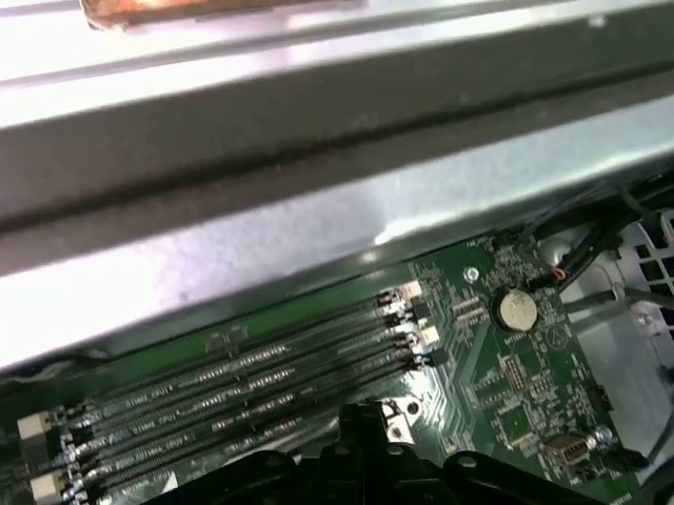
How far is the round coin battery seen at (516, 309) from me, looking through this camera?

approximately 200 millimeters

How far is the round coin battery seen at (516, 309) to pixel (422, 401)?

approximately 63 millimeters

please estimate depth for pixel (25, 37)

approximately 204 millimeters

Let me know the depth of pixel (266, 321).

approximately 180 millimeters

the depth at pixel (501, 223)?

approximately 202 millimeters

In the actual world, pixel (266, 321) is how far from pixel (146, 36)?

approximately 163 millimeters

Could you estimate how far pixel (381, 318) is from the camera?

approximately 188 millimeters

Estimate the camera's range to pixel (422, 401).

approximately 187 millimeters

